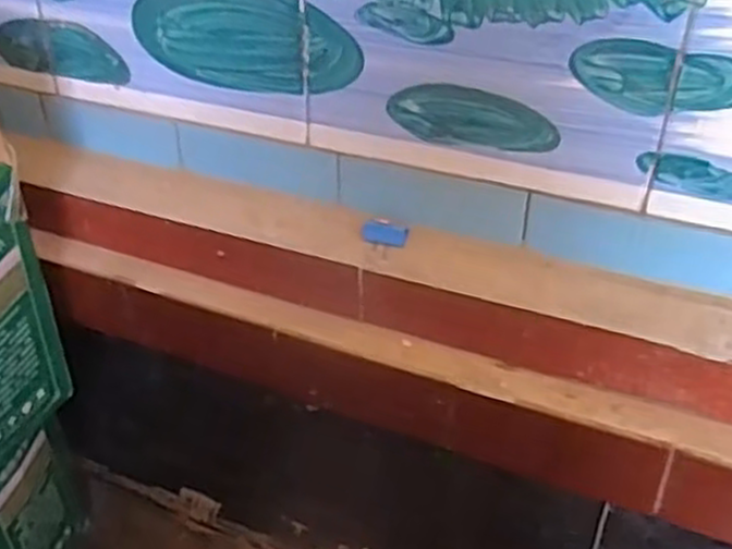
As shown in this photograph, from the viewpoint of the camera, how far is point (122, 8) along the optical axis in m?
0.635

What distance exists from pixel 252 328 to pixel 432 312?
17.1 centimetres

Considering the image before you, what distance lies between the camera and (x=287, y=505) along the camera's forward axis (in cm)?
91.0

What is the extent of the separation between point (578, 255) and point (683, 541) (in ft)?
0.817

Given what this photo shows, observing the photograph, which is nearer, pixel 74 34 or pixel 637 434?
pixel 637 434

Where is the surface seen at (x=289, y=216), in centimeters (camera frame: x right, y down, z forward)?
(-6.4, -4.8, 68.3)

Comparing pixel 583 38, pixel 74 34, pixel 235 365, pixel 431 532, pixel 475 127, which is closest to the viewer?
pixel 583 38

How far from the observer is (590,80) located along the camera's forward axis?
53.8 cm

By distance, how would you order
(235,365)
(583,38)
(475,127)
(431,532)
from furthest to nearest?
(431,532), (235,365), (475,127), (583,38)

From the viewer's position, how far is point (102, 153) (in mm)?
738

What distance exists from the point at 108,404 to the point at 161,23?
43.1cm

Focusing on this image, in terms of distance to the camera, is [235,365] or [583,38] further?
[235,365]

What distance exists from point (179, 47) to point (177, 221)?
0.143 metres

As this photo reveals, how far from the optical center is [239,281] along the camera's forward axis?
2.284ft

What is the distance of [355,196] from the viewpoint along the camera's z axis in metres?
0.667

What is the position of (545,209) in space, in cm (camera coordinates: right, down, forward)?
(12.5, -4.6, 61.1)

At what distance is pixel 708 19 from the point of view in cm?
49.2

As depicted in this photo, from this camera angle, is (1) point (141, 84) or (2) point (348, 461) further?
(2) point (348, 461)

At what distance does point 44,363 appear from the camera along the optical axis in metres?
0.718

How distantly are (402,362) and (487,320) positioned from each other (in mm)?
79

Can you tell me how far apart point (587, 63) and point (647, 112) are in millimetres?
48

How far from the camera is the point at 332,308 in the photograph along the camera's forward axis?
2.216 feet

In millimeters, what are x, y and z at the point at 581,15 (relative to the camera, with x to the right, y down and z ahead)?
(128, -156, 517)
